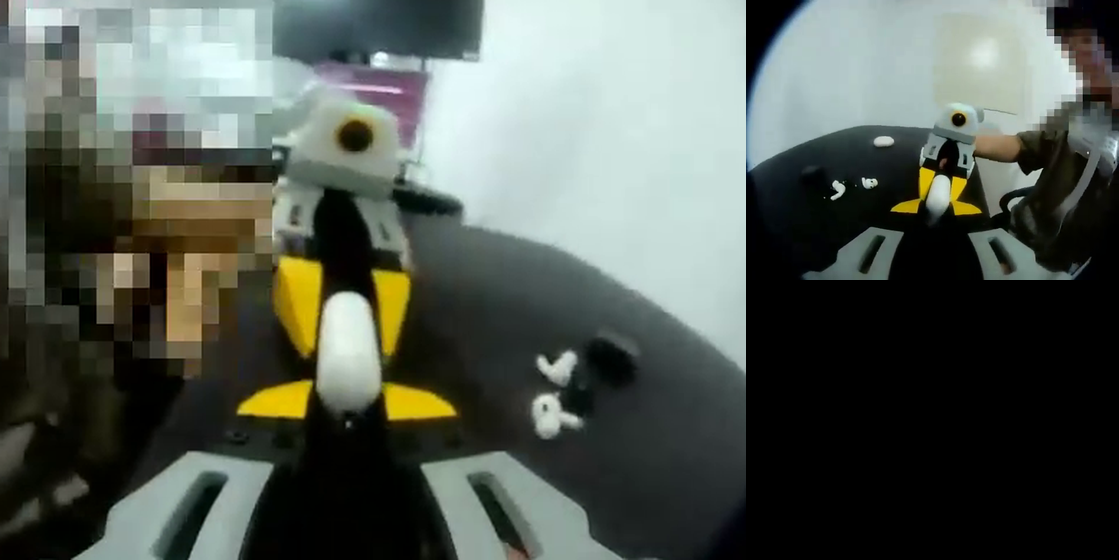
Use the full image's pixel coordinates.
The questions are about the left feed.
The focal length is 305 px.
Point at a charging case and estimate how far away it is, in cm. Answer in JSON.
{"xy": [347, 356], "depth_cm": 10.5}
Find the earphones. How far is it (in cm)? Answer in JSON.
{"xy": [547, 415], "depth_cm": 10.5}
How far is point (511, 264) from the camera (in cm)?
42.0
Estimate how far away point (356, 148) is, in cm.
19.6
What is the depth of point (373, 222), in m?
0.197
